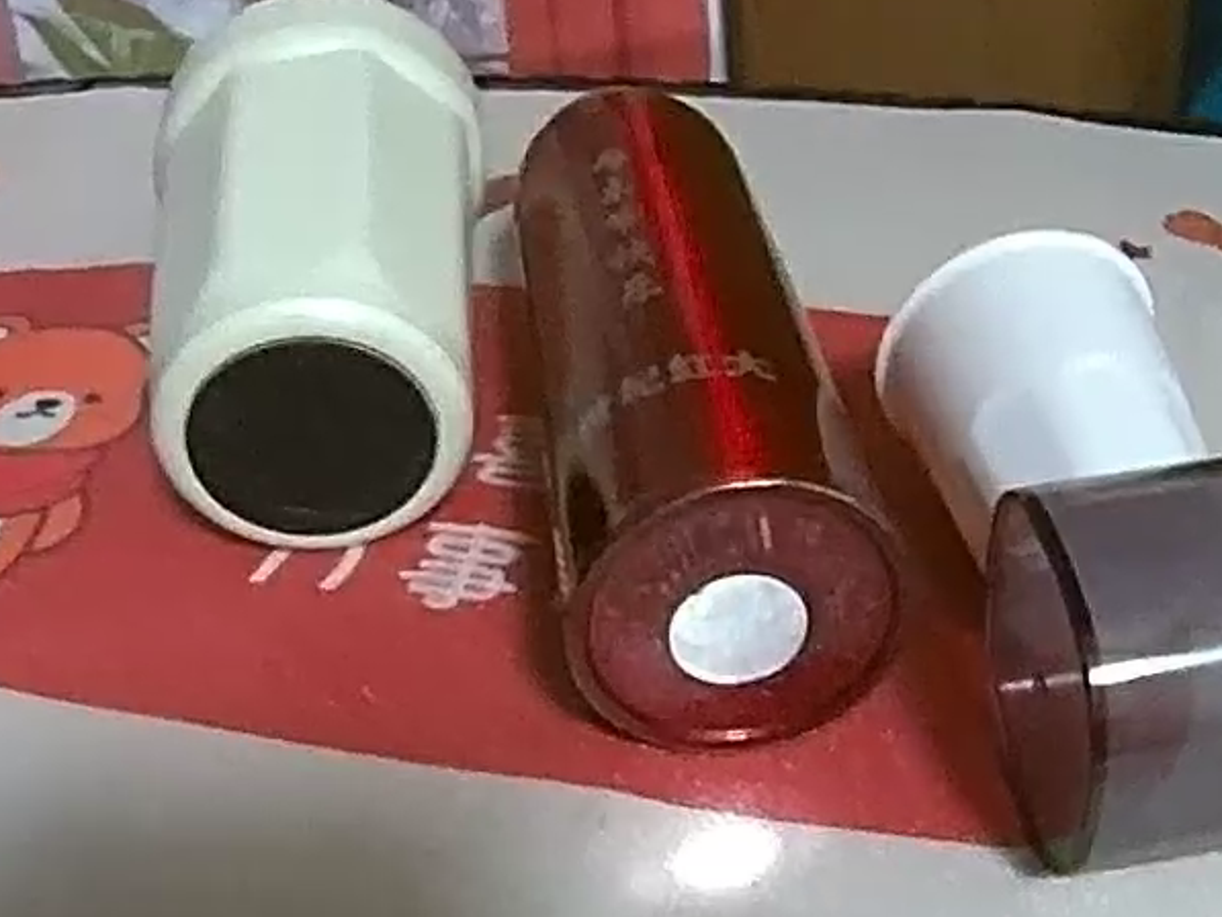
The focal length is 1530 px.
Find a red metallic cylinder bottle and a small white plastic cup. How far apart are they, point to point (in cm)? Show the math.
Red metallic cylinder bottle: at (676, 394), depth ≈ 27.8 cm
Small white plastic cup: at (1046, 355), depth ≈ 28.2 cm
Difference in the image plane ≈ 7.5 cm
Depth difference = 28.2 - 27.8 = 0.4 cm
Straight-line distance = √(difference in the image plane² + depth difference²) = √(7.5² + 0.4²) = 7.5 cm
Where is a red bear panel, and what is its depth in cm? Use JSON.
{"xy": [351, 662], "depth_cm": 31.6}
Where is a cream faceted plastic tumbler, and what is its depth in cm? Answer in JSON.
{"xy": [310, 273], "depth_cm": 30.6}
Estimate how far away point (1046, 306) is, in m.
0.288
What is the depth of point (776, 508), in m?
0.255
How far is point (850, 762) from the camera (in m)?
0.280
